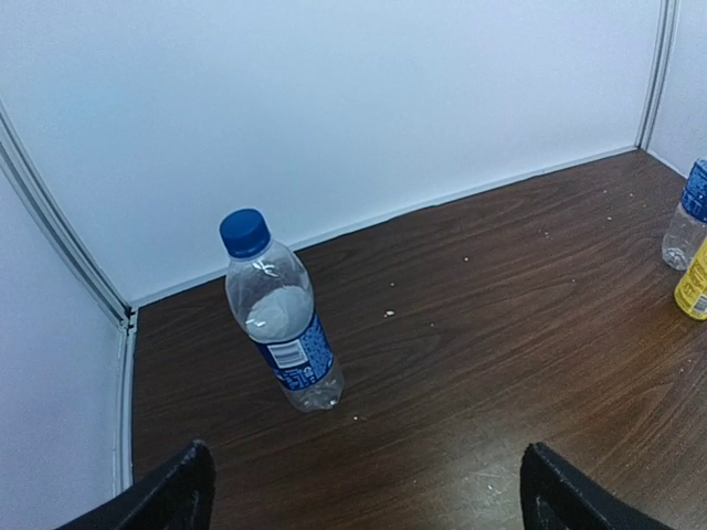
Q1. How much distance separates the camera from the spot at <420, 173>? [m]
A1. 0.585

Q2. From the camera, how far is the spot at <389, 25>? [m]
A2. 0.414

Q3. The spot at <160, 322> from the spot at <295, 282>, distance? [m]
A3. 0.355

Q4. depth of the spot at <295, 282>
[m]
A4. 0.257

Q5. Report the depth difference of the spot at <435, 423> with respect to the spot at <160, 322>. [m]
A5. -0.146

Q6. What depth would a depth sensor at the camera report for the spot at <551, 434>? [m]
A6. 0.317

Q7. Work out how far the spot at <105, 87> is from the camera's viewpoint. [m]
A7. 0.342

